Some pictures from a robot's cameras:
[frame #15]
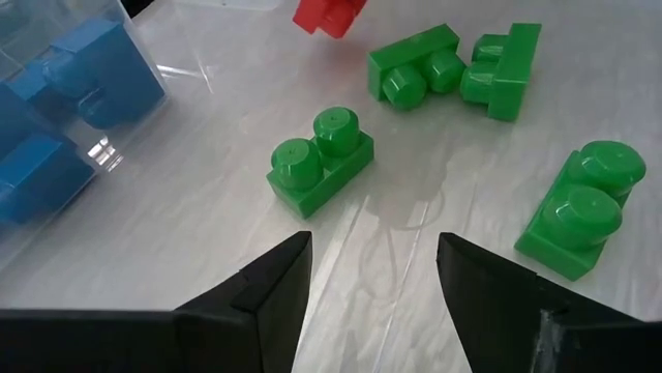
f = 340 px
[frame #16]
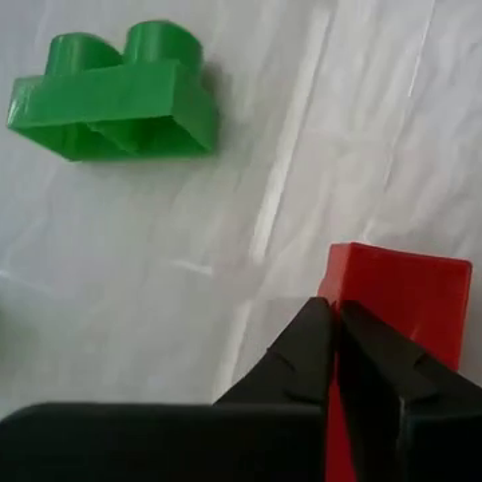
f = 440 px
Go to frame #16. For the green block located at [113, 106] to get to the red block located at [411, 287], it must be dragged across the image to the right.
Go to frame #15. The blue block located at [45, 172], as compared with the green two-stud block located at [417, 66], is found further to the left in the image.
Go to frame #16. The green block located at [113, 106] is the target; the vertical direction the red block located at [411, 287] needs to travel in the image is up.
